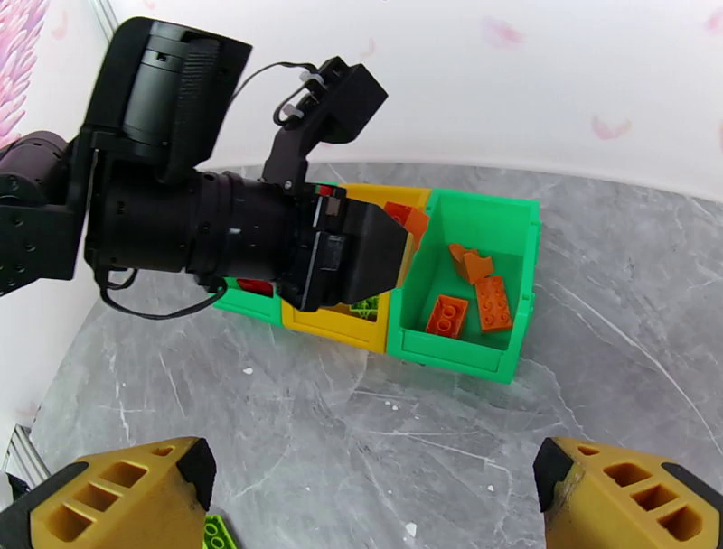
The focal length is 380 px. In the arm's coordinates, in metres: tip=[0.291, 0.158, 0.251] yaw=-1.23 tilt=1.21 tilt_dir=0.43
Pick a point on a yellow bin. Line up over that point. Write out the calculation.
Yellow bin: pixel (334, 322)
Spot straight below the gripper: (438, 519)
Gap right in the picture ≈ -0.085 m
Gap up in the picture ≈ 0.191 m
Picture right, in the arm's axes = (cos(yaw), sin(yaw)) = (cos(-1.23), sin(-1.23)) = (0.334, -0.942)
Picture up, in the arm's axes = (-sin(yaw), cos(yaw)) = (0.942, 0.334)
Move = gap right × picture right + gap up × picture up = -0.085 × (0.334, -0.942) + 0.191 × (0.942, 0.334) = (0.152, 0.144) m
Target = tip + move = (0.291, 0.158) + (0.152, 0.144) = (0.443, 0.302) m
Length of the move = √(0.152² + 0.144²) = 0.209 m
Lined up already (within 0.02 m)? 0.209 ≥ 0.02, so no
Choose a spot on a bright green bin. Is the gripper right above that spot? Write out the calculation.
Bright green bin: pixel (495, 226)
Spot straight below the gripper: (438, 519)
Gap right in the picture ≈ 0.095 m
Gap up in the picture ≈ 0.286 m
Picture right, in the arm's axes = (cos(yaw), sin(yaw)) = (cos(-1.23), sin(-1.23)) = (0.334, -0.942)
Picture up, in the arm's axes = (-sin(yaw), cos(yaw)) = (0.942, 0.334)
Move = gap right × picture right + gap up × picture up = 0.095 × (0.334, -0.942) + 0.286 × (0.942, 0.334) = (0.301, 0.006) m
Target = tip + move = (0.291, 0.158) + (0.301, 0.006) = (0.592, 0.164) m
Length of the move = √(0.301² + 0.006²) = 0.301 m
Lined up (within 0.02 m)? 0.301 ≥ 0.02, so no
